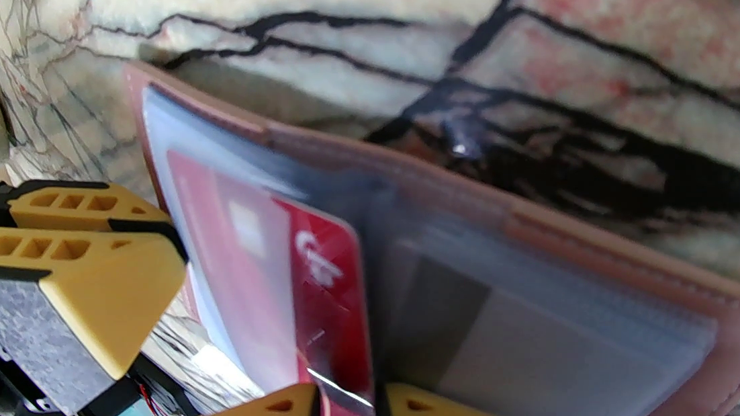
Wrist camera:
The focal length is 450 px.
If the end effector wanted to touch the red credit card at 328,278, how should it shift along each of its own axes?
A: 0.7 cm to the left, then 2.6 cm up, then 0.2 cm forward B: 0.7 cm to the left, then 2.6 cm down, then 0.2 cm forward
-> A
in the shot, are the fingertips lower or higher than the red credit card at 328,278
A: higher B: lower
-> B
